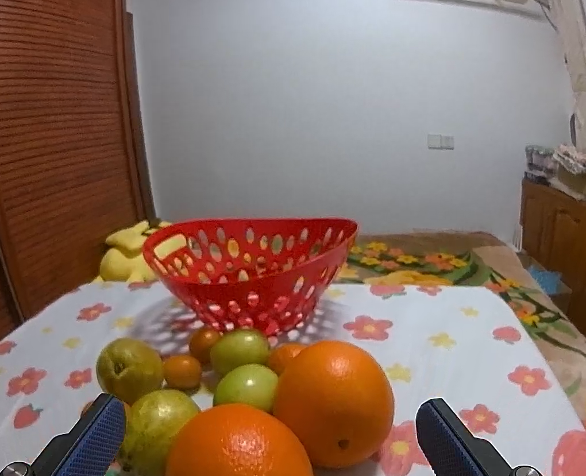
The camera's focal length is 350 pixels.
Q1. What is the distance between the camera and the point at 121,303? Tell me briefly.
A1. Roughly 1.5 ft.

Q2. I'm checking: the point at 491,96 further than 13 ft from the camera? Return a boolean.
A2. false

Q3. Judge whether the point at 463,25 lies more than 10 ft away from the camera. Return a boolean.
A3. false

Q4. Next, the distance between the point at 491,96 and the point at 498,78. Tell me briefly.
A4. Around 0.5 ft.

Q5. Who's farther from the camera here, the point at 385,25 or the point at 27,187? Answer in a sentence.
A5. My answer is the point at 385,25.

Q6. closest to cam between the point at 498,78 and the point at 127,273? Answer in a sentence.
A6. That's the point at 127,273.

